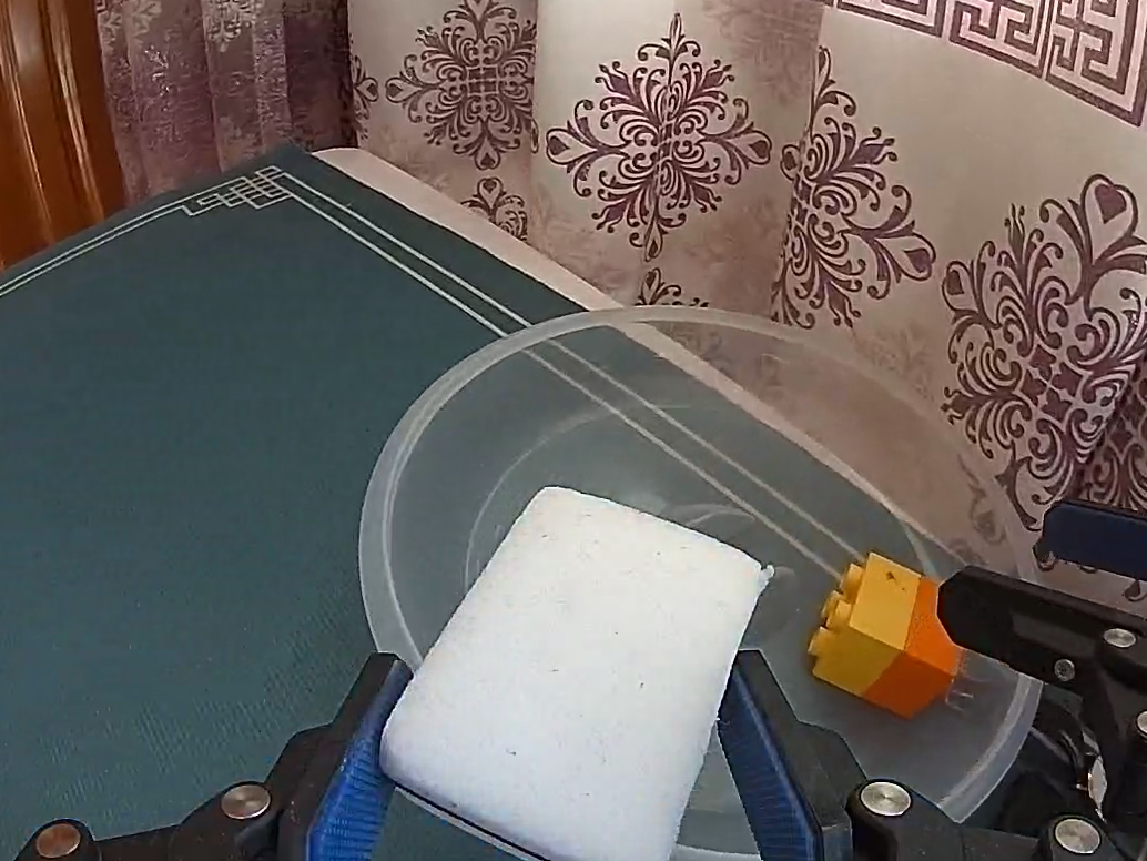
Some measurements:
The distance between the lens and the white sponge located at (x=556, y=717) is 9.5 centimeters.
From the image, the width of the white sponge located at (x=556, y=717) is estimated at 4.4 centimeters.
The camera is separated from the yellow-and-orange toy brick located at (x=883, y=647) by 18.0 centimeters.
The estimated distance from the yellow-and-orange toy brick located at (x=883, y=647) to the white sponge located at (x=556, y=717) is 12.7 centimeters.
